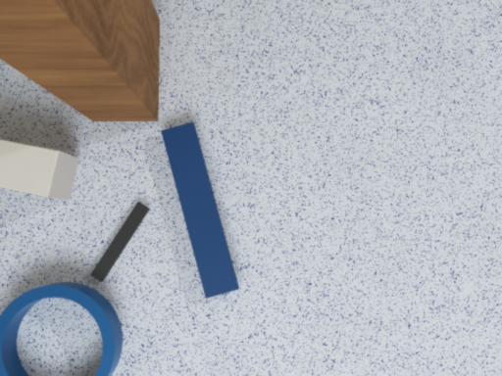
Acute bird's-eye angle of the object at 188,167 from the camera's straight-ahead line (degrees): 17
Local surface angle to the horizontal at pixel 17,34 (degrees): 90
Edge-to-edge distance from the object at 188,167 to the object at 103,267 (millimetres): 26
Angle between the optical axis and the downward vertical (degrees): 5
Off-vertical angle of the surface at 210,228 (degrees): 90
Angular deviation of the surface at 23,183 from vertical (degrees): 90
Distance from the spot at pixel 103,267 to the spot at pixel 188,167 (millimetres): 105
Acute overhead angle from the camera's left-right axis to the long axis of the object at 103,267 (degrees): 58
